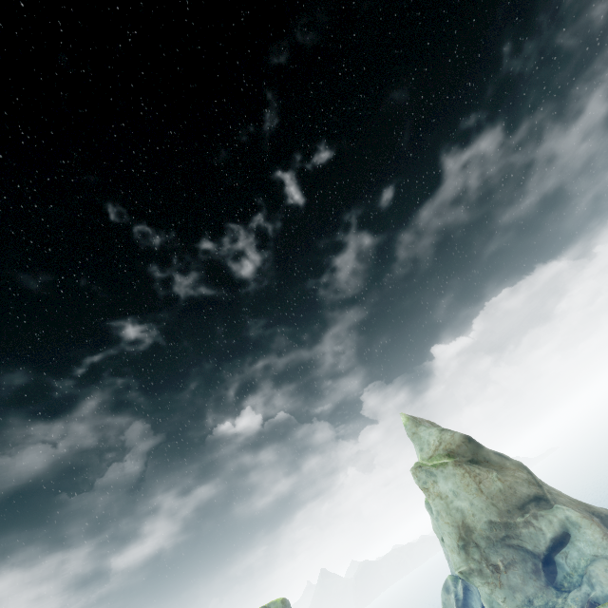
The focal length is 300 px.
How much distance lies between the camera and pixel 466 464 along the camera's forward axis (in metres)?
35.9

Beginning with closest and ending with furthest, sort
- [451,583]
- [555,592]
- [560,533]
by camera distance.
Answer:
1. [555,592]
2. [560,533]
3. [451,583]

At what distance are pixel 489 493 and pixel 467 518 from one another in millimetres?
3546

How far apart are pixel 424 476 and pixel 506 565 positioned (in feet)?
33.3

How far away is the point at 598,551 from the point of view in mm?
26641

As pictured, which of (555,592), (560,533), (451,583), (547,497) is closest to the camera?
(555,592)

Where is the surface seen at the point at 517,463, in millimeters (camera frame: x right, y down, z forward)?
(24752, 18468, 35281)

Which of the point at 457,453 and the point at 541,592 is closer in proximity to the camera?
the point at 541,592

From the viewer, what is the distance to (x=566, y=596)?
26172mm

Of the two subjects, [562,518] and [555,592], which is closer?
[555,592]

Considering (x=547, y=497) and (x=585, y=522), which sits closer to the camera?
(x=585, y=522)

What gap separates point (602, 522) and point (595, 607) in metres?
7.87

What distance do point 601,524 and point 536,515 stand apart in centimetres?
490

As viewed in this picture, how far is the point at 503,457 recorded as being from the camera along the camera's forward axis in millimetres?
36188

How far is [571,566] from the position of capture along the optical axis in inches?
1089

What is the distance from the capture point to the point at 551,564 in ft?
94.4

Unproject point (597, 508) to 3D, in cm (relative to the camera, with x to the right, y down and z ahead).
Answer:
(2904, 2029, 3012)

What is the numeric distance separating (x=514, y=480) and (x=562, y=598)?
30.7 ft

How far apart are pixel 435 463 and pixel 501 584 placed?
11.4 meters

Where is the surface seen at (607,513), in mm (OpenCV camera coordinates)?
(29563, 20403, 29609)

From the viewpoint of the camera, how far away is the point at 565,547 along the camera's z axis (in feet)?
93.4

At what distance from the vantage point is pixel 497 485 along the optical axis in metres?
33.1

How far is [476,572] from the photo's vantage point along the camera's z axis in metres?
30.4
